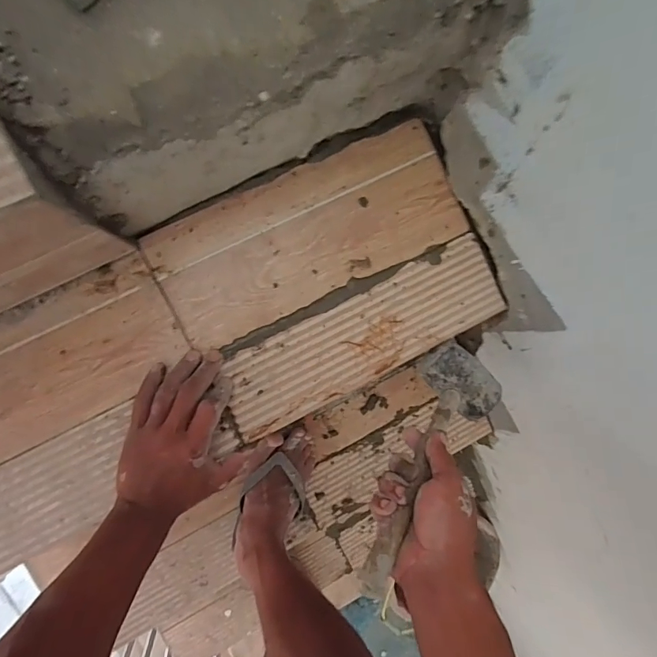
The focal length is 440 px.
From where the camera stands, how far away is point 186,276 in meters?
0.468

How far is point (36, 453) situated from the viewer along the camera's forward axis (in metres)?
0.449

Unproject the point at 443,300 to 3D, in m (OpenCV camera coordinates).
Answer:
(0.133, -0.032, 0.509)

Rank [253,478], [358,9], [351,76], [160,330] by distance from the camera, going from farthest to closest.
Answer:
[253,478] > [160,330] > [351,76] > [358,9]

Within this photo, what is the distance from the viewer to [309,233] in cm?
48.6

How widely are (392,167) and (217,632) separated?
3.261 feet

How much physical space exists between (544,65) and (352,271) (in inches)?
9.91

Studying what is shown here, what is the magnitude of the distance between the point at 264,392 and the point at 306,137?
10.53 inches

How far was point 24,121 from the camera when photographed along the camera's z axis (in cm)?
26.1

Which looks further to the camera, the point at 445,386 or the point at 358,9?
the point at 445,386

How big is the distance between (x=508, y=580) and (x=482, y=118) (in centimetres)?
130.3

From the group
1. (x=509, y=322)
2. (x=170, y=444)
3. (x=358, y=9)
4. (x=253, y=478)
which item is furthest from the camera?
(x=253, y=478)

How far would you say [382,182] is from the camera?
493mm

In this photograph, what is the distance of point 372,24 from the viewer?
0.312m

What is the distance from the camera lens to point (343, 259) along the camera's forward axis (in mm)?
491

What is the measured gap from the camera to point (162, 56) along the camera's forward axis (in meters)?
0.275

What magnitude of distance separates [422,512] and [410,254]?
277 millimetres

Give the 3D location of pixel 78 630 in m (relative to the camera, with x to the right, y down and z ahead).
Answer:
(-0.175, 0.212, 0.308)

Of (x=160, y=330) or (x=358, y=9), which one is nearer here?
(x=358, y=9)

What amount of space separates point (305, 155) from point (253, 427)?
0.986ft

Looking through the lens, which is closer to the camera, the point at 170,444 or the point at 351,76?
the point at 351,76

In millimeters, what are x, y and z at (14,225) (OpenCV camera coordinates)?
(-190, -62, 267)

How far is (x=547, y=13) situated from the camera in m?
0.289
